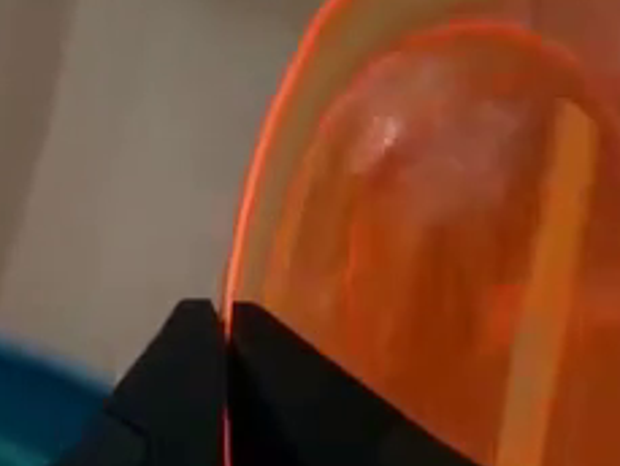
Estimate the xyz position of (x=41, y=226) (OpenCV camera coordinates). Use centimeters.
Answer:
(-6.1, -0.1, 19.3)

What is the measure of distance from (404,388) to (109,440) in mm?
133

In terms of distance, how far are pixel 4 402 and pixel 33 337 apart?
26 millimetres

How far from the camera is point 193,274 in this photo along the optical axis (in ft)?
0.649

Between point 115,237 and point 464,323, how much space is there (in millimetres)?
80

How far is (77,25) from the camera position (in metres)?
0.209

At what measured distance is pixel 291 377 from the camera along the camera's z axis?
8.4 cm

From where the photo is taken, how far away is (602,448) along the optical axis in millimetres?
204

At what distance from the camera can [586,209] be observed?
0.218 metres

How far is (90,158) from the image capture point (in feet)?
0.657

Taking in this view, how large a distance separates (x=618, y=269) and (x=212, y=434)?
0.543ft

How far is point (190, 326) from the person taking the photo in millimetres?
97

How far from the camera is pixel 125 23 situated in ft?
0.696

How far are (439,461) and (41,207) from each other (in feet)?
0.475

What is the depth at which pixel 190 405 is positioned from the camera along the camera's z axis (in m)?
0.076

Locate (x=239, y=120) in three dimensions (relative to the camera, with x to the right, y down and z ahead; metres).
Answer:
(-0.018, -0.027, 0.211)

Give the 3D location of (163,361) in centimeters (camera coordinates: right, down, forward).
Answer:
(-1.5, 1.3, 8.6)

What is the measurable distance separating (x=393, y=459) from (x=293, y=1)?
0.172 m
